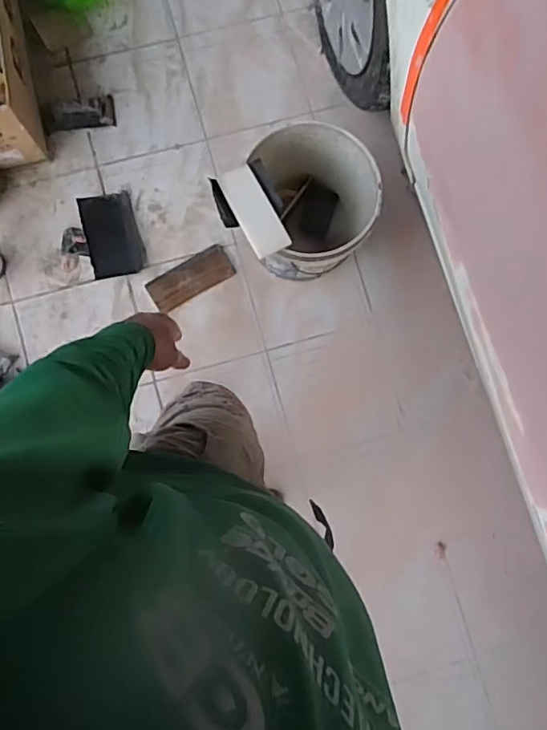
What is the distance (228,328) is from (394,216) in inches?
21.00

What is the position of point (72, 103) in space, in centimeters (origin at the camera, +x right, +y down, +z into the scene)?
(-55.5, -72.2, 155.2)

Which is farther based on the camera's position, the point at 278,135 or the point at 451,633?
the point at 451,633

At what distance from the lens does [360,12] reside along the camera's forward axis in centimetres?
129.6

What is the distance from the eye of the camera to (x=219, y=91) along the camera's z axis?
1.616m

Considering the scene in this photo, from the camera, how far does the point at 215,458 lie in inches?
25.65

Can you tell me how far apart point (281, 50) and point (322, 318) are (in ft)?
2.661

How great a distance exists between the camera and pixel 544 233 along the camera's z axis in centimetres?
88.1

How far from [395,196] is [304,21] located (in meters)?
0.668

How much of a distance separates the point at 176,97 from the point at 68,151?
344 mm

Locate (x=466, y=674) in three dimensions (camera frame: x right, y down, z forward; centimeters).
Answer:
(50.6, 81.1, 147.3)

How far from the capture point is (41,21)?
161.1 cm

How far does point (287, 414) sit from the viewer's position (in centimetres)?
155.5

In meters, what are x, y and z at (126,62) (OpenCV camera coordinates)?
(-0.422, -0.865, 1.610)

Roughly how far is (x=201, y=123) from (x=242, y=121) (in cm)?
11.7

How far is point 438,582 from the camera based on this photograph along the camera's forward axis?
150.7 centimetres

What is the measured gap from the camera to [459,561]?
4.922 feet

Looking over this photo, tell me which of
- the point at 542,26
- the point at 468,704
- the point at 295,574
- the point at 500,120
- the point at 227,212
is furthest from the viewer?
the point at 468,704

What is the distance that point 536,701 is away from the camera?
1.409m

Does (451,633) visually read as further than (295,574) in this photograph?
Yes

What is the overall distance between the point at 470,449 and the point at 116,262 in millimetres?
1095

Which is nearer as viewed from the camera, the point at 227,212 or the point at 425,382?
the point at 227,212

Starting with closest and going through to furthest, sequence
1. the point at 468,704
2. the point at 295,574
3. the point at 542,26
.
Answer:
the point at 295,574 → the point at 542,26 → the point at 468,704
